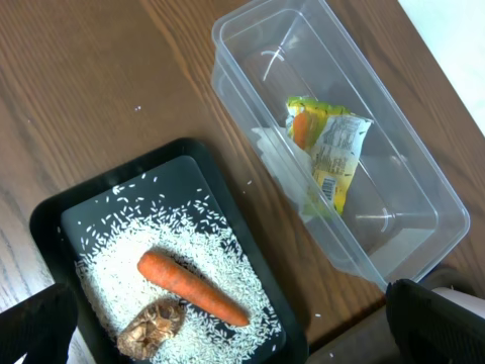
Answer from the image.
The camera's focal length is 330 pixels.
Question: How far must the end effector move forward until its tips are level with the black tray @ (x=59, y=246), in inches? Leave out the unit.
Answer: 8.0

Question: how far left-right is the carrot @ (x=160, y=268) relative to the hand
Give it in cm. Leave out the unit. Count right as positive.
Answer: -7.3

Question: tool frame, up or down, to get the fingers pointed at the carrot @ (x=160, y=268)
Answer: down

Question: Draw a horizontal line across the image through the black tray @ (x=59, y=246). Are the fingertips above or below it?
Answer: below

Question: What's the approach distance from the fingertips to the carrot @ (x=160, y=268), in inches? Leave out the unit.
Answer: 7.4

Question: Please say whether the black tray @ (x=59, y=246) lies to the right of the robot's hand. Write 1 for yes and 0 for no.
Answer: 0

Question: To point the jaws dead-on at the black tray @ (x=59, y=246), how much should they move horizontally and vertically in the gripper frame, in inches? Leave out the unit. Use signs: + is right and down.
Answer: [-7.0, 5.3]

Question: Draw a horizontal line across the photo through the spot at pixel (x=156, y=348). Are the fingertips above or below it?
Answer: above

